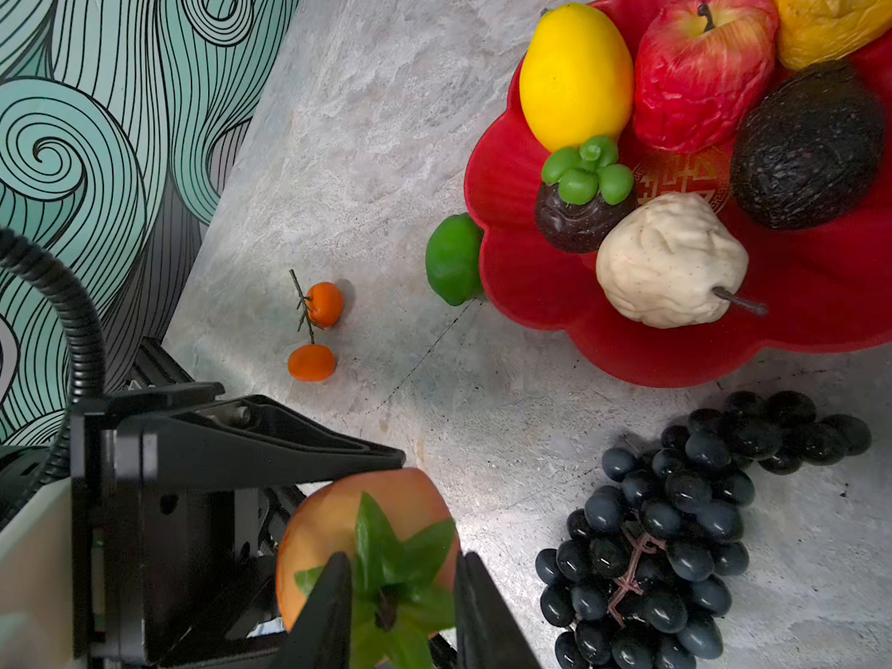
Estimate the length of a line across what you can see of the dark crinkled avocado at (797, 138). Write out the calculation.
Real size ~ 6.6 cm
Edge pixels: (766, 98), (852, 208)
Apparent size = sqrt((852 - 766)**2 + (208 - 98)**2) = 140 px
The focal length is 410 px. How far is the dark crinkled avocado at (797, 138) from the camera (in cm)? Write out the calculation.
Distance = focal length * real size / apparent size = 410 * 6.6 / 140 = 19.3 cm
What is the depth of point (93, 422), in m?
0.125
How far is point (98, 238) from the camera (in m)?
0.566
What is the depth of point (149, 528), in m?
0.123
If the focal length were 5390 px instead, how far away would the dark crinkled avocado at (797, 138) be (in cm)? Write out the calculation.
Distance = focal length * real size / apparent size = 5390 * 6.6 / 140 = 254.1 cm
